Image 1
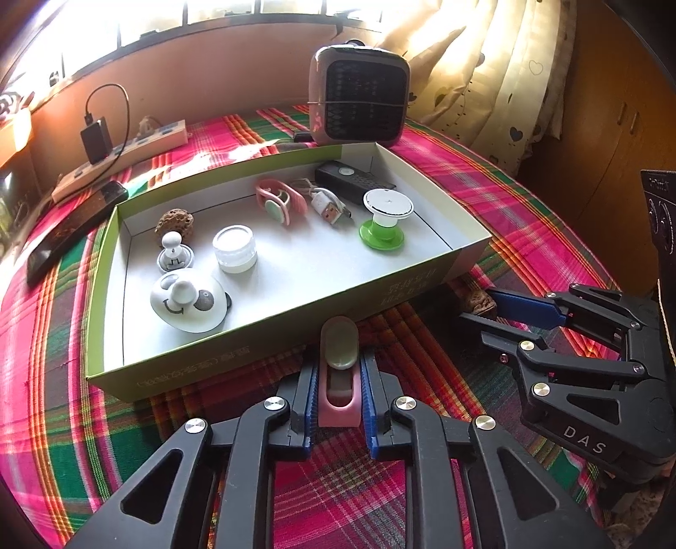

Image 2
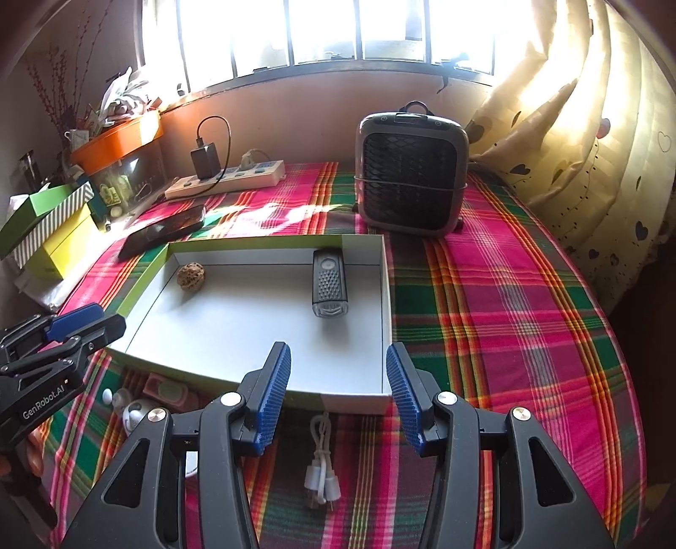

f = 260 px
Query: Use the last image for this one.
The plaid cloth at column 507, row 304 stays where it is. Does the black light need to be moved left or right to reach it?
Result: right
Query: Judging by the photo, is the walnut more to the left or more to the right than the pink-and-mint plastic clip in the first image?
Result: left
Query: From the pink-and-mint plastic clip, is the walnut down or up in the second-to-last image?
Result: up
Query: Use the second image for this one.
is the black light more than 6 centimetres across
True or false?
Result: false
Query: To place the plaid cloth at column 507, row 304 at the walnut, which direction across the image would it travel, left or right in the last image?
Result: left
